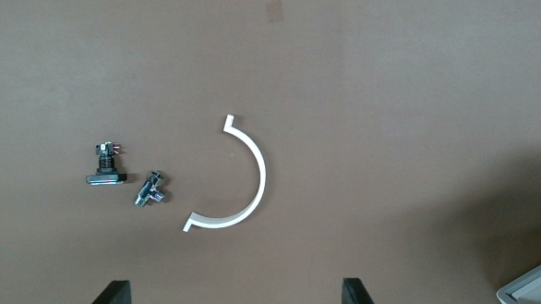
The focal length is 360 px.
Is the strip at [262, 174] on the gripper's right or left side? Answer in JSON.

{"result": "right"}

Give me the range from the camera to the strip at [262, 174]. Answer in metres. Roughly is fine. Answer in JSON.

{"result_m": 0.55}

